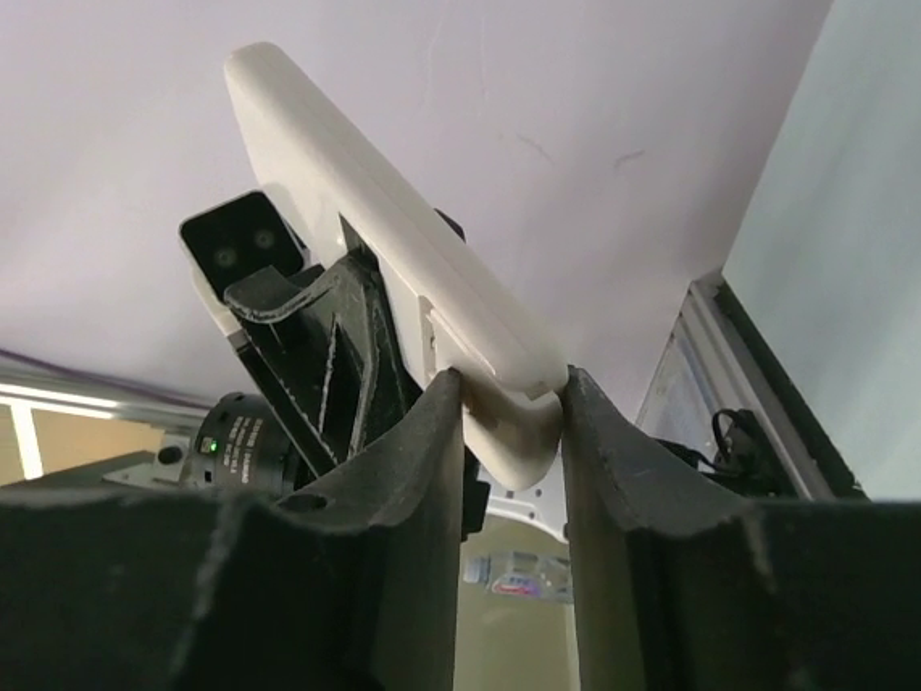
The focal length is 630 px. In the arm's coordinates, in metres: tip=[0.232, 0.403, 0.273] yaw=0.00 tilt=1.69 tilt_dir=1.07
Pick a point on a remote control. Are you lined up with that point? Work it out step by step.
Remote control: pixel (402, 255)
Spot straight below the gripper: (516, 379)
Error right in the picture ≈ 0.023 m, ignoring height (the point only appears left of the landing spot because of the viewpoint)
Error up in the picture ≈ 0.000 m
Picture right, in the arm's axes = (cos(yaw), sin(yaw)) = (cos(0.00), sin(0.00)) = (1.000, 0.000)
Picture up, in the arm's axes = (-sin(yaw), cos(yaw)) = (0.000, 1.000)
Move = error right × picture right + error up × picture up = 0.023 × (1.000, 0.000) + 0.000 × (0.000, 1.000) = (0.023, 0.000) m
Target = tip + move = (0.232, 0.403) + (0.023, 0.000) = (0.255, 0.403) m
Distance to move = √(0.023² + 0.000²) = 0.023 m
Lined up (within 0.02 m)? 0.023 ≥ 0.02, so no
